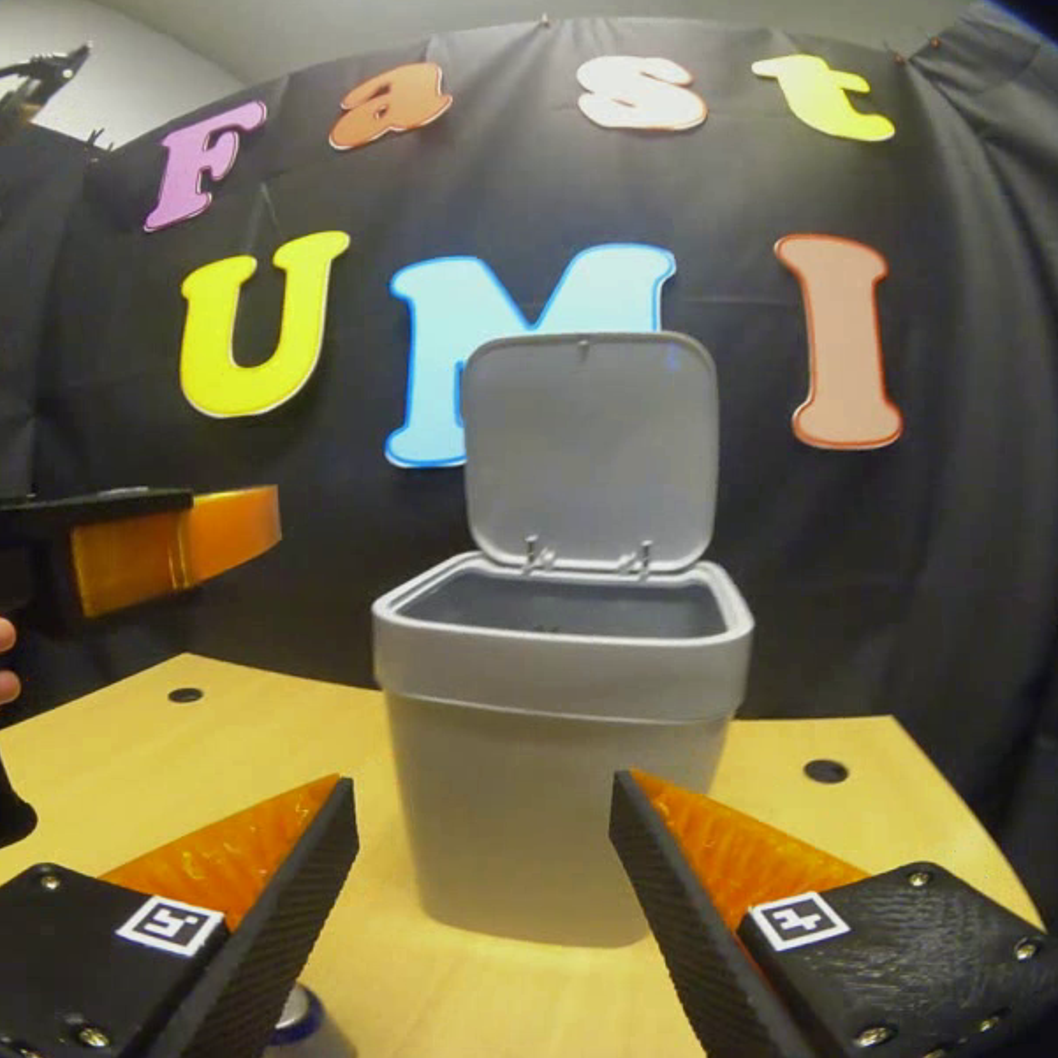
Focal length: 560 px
How wide is the lid near (590, 405), so I know how far to open the claw in inches? A rough figure will do. Number only.
7

From the camera, how far is the lid near (590, 405) in inches? A rough figure will do. Number only.
15

